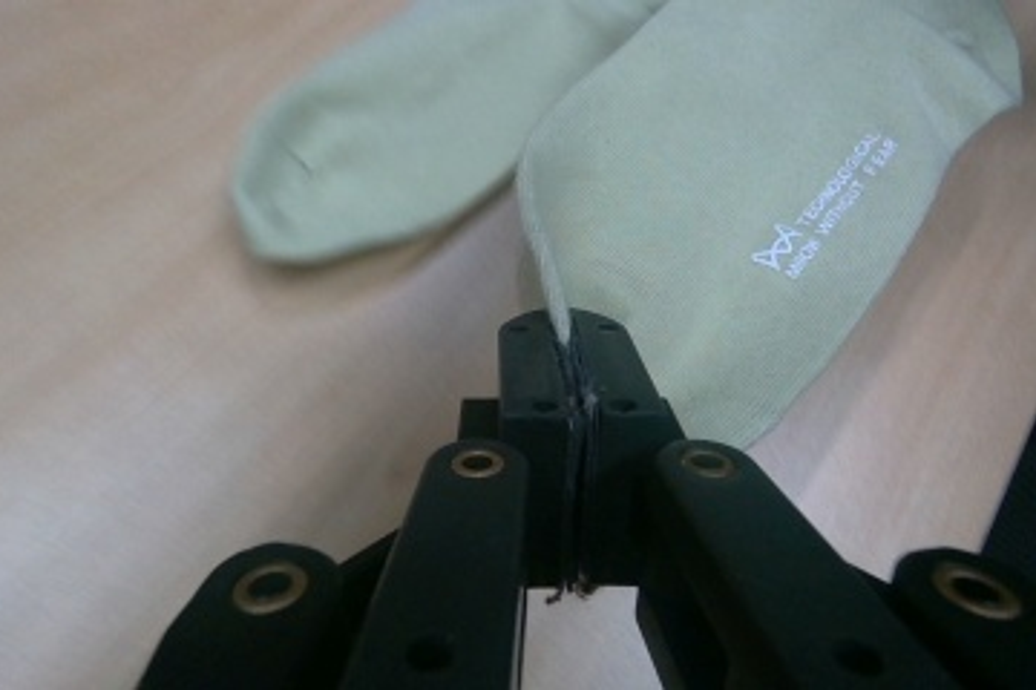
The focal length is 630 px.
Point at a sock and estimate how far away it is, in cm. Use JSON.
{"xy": [732, 165], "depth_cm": 12.3}
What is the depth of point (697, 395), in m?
0.103
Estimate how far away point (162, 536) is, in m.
0.139
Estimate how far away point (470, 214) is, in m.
0.184
